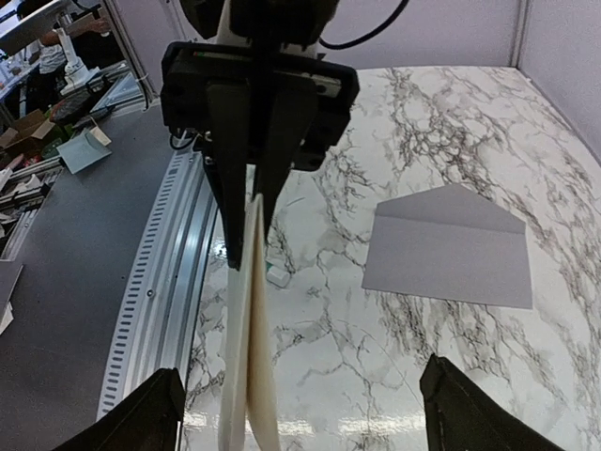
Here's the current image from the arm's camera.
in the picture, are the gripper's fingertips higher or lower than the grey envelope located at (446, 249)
In the picture, the gripper's fingertips appear lower than the grey envelope located at (446, 249).

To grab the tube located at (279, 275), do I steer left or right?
My answer: left.

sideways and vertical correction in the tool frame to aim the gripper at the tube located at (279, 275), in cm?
You'd move 2 cm left and 15 cm down.

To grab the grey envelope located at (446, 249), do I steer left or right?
My answer: right.

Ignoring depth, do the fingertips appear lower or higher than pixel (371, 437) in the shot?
The fingertips are higher in the shot.

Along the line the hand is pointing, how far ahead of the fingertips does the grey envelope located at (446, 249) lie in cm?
Approx. 27 cm.

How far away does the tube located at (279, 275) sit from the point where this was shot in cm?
40 cm, roughly.

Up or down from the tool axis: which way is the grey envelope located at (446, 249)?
It's down in the gripper's frame.

